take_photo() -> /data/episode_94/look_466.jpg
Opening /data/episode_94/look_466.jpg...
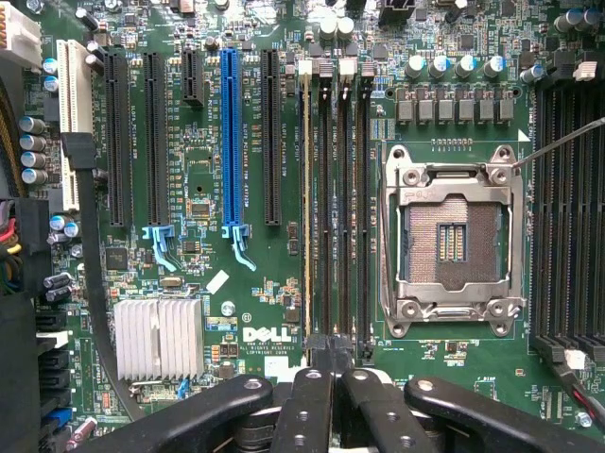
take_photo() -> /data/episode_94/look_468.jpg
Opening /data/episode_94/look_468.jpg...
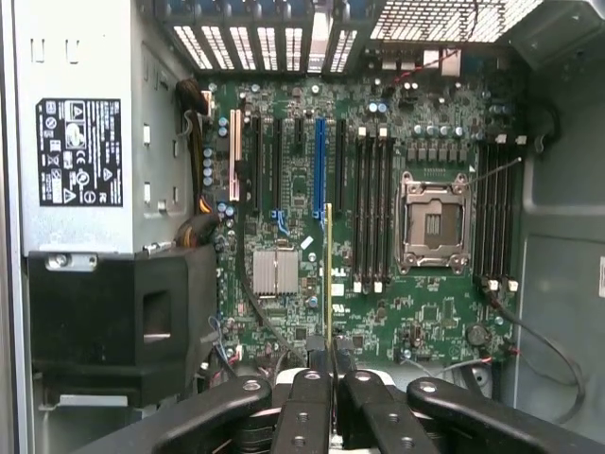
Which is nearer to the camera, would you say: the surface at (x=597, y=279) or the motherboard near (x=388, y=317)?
The surface at (x=597, y=279).

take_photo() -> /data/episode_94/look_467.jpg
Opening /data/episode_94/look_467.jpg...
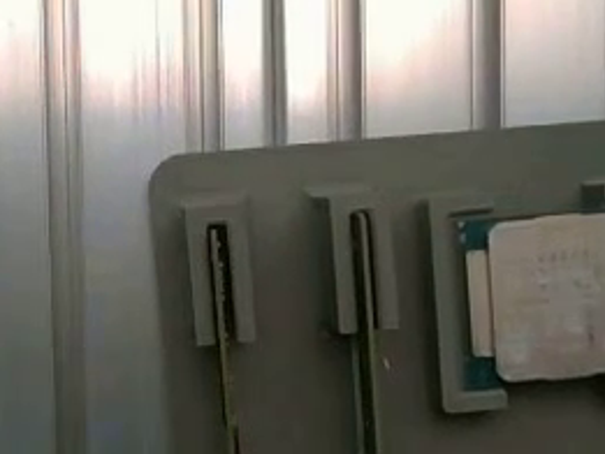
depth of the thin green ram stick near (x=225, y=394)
24.1 cm.

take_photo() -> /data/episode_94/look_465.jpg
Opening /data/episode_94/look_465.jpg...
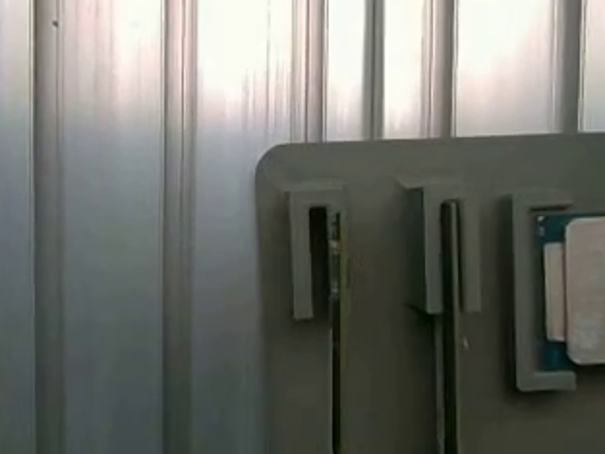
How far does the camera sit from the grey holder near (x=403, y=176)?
23.0 cm.

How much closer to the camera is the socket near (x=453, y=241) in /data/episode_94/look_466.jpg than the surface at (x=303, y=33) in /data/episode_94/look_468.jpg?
7.5 cm.

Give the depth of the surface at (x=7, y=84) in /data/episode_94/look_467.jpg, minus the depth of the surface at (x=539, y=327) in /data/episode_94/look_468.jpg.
-10.2 cm.

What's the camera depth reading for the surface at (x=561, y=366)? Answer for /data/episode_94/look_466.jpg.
18.5 cm.

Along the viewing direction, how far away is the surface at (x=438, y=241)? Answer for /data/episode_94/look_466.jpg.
19.7 cm.

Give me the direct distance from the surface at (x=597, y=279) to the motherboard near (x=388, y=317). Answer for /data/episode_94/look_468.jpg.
17.8 cm.

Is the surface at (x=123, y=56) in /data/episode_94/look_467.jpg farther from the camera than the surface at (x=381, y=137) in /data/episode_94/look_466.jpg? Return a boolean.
True

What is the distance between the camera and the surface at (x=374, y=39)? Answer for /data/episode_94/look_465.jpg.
23.8 cm.

